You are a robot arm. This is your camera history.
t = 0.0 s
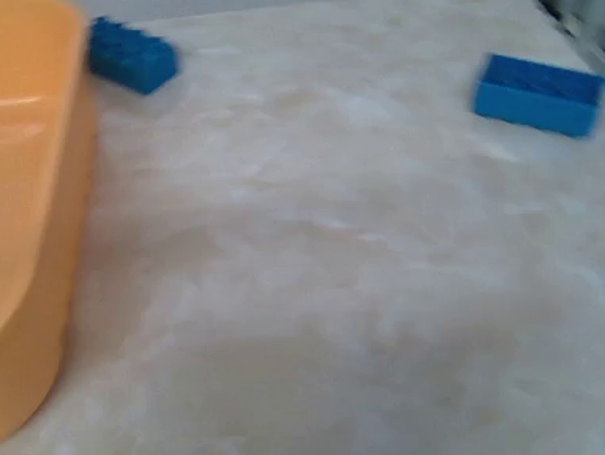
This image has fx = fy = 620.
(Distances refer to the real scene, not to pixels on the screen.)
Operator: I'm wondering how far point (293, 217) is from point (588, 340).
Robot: approx. 14.0 centimetres
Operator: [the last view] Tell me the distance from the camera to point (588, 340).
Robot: approx. 25.1 centimetres
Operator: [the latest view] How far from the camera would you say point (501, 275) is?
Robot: approx. 27.5 centimetres
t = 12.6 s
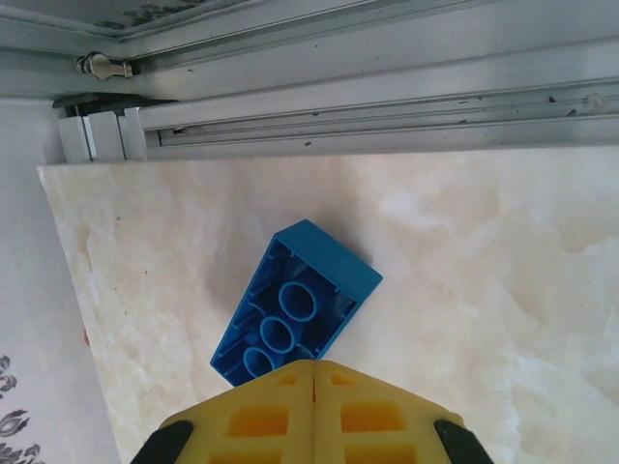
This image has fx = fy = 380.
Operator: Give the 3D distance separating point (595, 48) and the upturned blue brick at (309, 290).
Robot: approx. 9.7 centimetres
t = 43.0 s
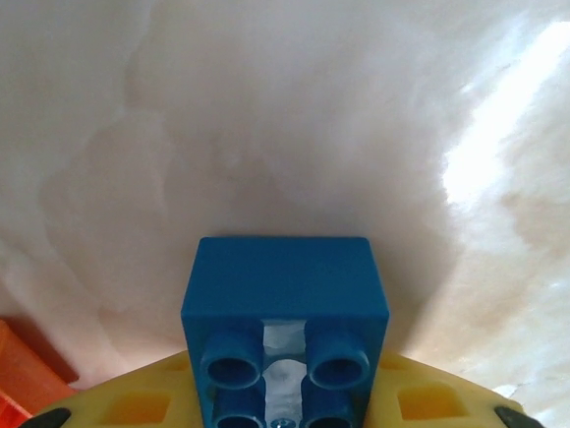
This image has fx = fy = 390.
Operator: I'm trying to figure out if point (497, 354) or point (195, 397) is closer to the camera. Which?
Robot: point (195, 397)
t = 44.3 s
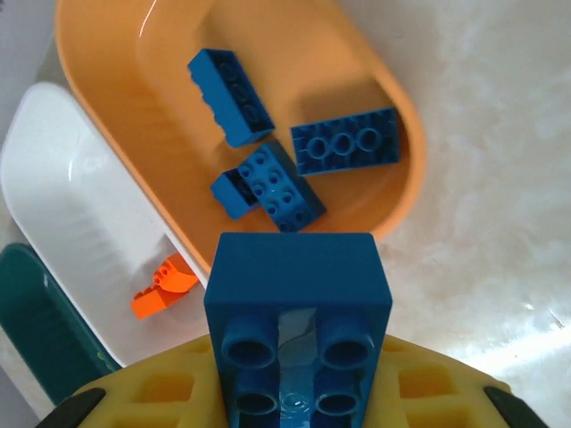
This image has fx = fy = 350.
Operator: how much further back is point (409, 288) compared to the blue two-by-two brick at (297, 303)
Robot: approx. 18.8 centimetres
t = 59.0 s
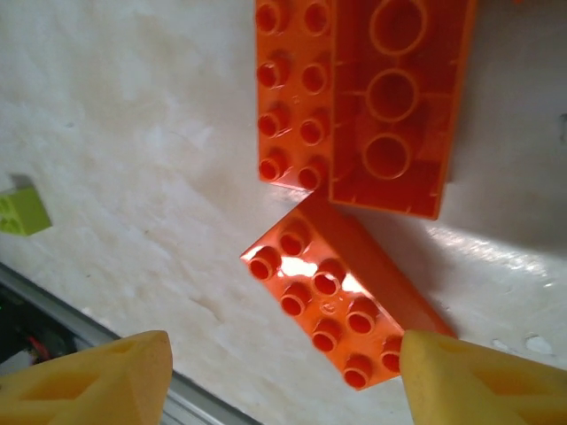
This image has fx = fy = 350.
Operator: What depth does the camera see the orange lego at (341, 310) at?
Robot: approx. 11.2 centimetres
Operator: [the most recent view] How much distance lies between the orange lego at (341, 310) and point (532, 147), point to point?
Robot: approx. 7.2 centimetres
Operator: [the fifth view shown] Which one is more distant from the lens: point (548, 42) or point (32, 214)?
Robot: point (32, 214)
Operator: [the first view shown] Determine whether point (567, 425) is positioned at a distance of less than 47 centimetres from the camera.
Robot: yes
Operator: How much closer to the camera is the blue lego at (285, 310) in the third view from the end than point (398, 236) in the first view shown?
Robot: 23.4 centimetres
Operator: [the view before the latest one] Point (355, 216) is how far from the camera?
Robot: approx. 23.8 centimetres
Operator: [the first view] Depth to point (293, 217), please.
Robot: approx. 30.2 centimetres
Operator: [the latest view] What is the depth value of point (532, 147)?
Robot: approx. 9.5 centimetres
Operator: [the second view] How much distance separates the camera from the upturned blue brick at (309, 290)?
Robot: approx. 11.1 centimetres
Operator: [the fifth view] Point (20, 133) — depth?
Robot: approx. 22.9 centimetres
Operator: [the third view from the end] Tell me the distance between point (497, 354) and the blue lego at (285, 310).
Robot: approx. 6.0 centimetres
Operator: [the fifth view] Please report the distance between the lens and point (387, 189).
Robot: approx. 10.0 centimetres
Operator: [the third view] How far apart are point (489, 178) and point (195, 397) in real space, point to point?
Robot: approx. 6.3 centimetres
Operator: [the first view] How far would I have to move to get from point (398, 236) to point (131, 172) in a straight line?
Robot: approx. 14.3 centimetres
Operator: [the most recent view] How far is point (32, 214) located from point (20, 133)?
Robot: approx. 5.9 centimetres
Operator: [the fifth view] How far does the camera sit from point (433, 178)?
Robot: approx. 9.3 centimetres
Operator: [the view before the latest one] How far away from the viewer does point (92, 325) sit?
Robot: approx. 32.4 centimetres
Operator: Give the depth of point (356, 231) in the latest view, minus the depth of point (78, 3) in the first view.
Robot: -30.4 centimetres
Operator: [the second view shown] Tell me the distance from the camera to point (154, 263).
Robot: approx. 17.8 centimetres
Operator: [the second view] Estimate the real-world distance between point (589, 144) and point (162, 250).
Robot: approx. 16.0 centimetres
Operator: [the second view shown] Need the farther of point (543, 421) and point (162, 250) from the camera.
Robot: point (162, 250)
